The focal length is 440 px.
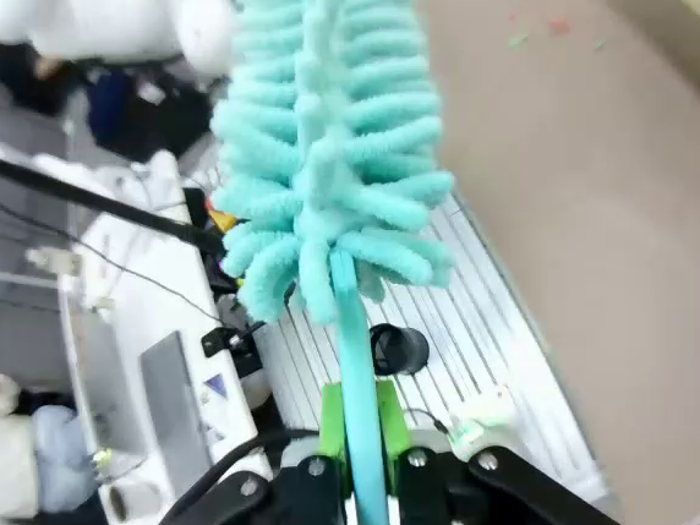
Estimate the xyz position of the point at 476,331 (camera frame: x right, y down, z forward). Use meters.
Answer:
(0.206, 0.111, 0.690)

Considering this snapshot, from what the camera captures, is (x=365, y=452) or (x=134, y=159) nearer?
(x=365, y=452)

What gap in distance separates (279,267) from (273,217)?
0.017 meters

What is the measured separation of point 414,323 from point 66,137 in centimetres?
363.5

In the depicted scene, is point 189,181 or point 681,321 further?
point 189,181

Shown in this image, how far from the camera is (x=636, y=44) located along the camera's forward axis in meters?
0.507

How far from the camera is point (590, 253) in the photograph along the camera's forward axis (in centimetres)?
50.0

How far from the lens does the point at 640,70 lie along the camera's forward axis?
0.500 metres

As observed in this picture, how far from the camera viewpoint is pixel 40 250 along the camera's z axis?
40.74 inches

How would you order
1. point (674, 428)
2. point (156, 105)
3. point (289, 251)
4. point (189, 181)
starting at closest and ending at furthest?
1. point (289, 251)
2. point (674, 428)
3. point (189, 181)
4. point (156, 105)

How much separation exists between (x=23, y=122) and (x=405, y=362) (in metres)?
3.596

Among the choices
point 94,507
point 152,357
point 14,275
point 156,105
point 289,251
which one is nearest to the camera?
point 289,251

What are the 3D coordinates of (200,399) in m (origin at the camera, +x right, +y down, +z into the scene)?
(-0.294, 0.266, 0.800)

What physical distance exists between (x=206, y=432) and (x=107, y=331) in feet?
1.255

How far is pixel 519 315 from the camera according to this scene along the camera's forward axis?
2.157 feet

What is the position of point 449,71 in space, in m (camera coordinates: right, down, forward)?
(0.160, -0.308, 0.653)

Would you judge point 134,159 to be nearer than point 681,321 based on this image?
No

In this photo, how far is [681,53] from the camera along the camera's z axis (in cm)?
46.9

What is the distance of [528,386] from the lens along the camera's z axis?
2.069ft

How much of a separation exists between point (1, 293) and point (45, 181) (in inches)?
105.39

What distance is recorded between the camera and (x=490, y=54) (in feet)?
2.047

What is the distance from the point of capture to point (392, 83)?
148mm

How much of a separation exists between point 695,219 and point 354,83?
0.524m
